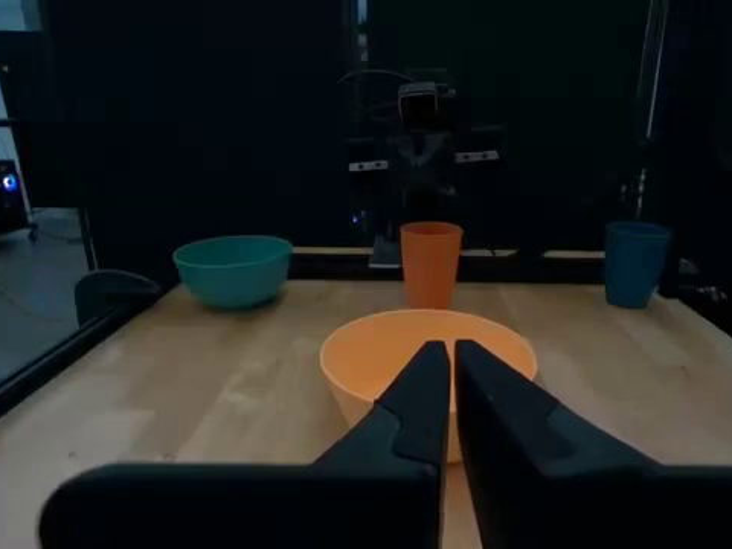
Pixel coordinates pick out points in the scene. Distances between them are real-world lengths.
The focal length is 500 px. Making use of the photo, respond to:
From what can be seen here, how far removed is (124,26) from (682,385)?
1.080 meters

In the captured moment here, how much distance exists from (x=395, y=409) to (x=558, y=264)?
0.741 metres

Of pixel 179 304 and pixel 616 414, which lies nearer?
pixel 616 414

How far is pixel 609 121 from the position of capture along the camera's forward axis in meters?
0.896

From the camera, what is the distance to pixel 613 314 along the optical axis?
0.603m

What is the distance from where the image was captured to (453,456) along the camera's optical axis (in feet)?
1.107

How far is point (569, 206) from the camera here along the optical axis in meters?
0.919

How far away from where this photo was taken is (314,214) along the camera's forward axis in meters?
1.004

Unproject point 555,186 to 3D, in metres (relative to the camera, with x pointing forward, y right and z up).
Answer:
(0.914, 0.361, 0.166)

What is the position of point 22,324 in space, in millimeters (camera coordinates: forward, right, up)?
(2580, -1719, -250)

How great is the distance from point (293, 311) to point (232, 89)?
54.7 centimetres

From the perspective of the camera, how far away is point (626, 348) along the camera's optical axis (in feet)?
1.700

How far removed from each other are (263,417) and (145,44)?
84.7cm

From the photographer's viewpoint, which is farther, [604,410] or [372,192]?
[372,192]

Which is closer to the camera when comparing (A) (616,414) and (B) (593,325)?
(A) (616,414)

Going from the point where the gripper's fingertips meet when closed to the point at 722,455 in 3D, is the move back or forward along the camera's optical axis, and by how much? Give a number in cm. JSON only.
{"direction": "forward", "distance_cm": 24.1}

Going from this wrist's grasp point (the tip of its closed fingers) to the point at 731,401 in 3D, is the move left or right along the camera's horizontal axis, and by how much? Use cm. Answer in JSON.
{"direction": "right", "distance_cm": 31.1}

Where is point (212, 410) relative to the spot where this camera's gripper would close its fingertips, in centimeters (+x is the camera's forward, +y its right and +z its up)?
(32.4, -14.9, -9.7)

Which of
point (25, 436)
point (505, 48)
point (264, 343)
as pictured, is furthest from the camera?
point (505, 48)

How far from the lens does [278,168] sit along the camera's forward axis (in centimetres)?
99.5

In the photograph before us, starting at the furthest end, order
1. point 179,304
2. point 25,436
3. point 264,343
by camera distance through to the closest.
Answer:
1. point 179,304
2. point 264,343
3. point 25,436

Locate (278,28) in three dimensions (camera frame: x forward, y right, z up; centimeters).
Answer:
(93.2, -16.2, 45.8)

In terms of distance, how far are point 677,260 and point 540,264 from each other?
199 millimetres

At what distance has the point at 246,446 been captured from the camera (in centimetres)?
38.4

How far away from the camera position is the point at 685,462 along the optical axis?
345 mm

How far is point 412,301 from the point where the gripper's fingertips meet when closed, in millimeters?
530

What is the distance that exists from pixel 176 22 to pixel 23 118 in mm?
3487
